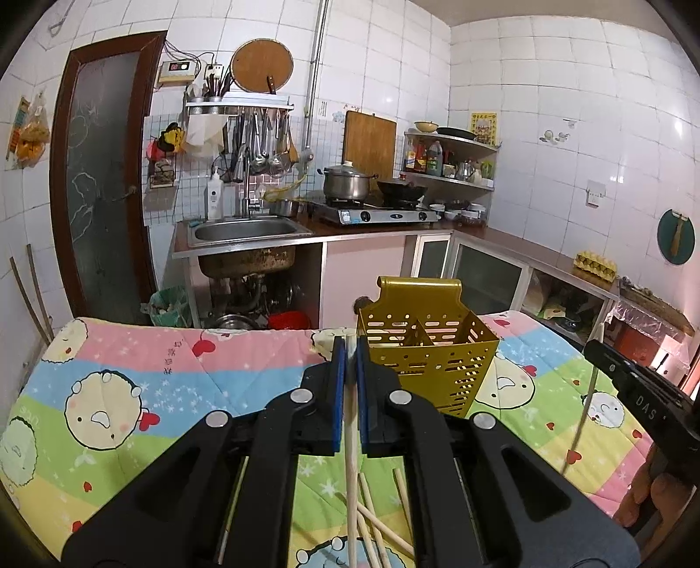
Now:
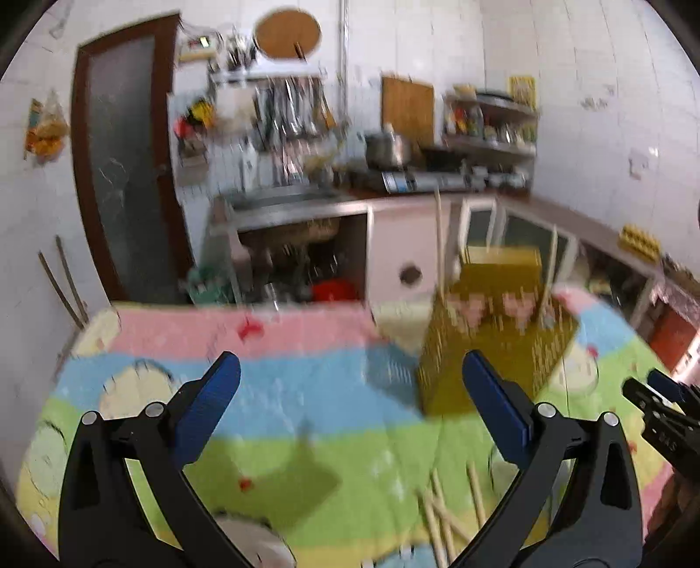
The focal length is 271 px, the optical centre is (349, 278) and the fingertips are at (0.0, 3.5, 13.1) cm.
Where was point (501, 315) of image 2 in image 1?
[423, 335]
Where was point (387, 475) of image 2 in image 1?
[318, 475]
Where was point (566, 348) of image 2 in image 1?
[491, 366]
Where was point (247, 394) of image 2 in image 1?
[197, 400]
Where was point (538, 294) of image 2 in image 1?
[461, 317]
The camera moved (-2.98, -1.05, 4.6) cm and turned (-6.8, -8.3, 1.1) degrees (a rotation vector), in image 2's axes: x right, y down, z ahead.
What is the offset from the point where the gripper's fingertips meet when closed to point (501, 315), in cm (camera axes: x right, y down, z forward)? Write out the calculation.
In image 1: (423, 335)
Lens distortion: too large to triangulate
Estimated depth ~ 27.5 cm
Right of the camera ~ 17.4 cm
Down from the camera ~ 4.2 cm
From the fingertips = (right, down, depth) - fingertips = (17.4, 4.2, 27.5) - (0.0, 3.5, 13.1) = (17.4, 0.7, 14.4) cm
If I closed now, would that point be between the fingertips? no
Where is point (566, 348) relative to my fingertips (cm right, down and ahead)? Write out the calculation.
In image 1: (491, 366)
Lens distortion: too large to triangulate
Estimated depth ~ 20.9 cm
Right of the camera ~ 22.7 cm
Down from the camera ~ 7.4 cm
From the fingertips = (right, down, depth) - fingertips = (22.7, 7.4, 20.9) - (0.0, 3.5, 13.1) = (22.7, 3.9, 7.8) cm
If I closed now, would that point be between the fingertips? no
